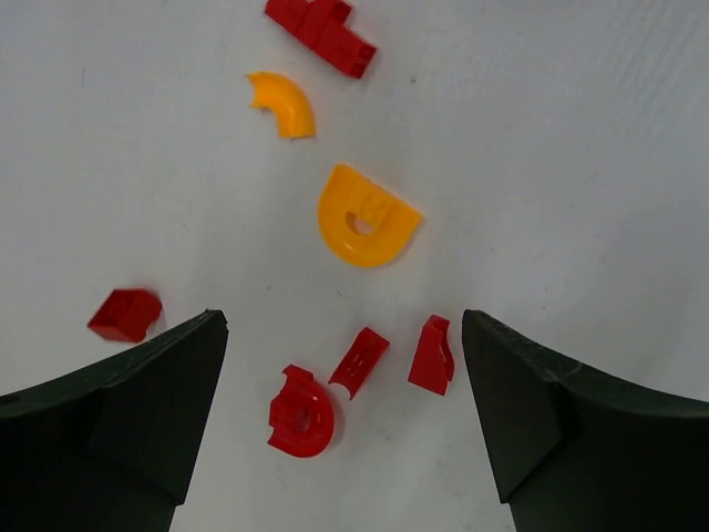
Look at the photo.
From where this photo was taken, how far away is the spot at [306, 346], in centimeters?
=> roughly 25.1 centimeters
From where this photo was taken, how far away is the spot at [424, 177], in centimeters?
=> roughly 19.5 centimeters
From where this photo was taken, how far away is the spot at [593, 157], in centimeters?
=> roughly 16.6 centimeters
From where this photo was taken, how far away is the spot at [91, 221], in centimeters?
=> roughly 30.3 centimeters
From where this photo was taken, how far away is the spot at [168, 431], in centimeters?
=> roughly 10.6 centimeters
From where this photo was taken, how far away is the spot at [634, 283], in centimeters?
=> roughly 17.1 centimeters
